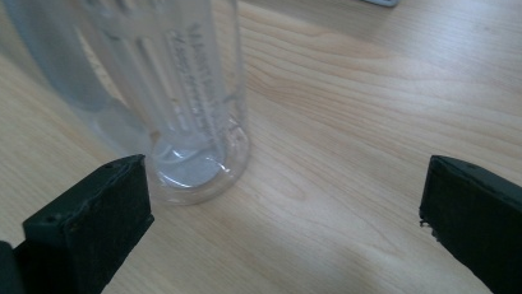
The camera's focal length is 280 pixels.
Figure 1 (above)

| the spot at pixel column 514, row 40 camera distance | 8.1 inches |
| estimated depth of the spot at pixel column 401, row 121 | 6.7 inches |
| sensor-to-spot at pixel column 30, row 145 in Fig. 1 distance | 6.9 inches |
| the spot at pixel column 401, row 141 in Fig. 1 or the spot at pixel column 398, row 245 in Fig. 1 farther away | The spot at pixel column 401, row 141 in Fig. 1 |
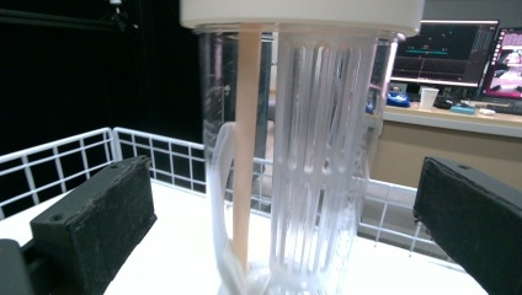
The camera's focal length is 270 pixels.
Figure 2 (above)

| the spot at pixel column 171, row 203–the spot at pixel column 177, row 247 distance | 2.5 inches |
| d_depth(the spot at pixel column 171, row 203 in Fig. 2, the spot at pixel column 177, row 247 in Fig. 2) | 2.2 inches |
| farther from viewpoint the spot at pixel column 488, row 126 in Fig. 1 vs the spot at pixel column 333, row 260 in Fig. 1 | The spot at pixel column 488, row 126 in Fig. 1 |
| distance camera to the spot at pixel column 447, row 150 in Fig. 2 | 51.7 inches |
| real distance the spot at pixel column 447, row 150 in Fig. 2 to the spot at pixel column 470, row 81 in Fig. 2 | 21.2 inches |
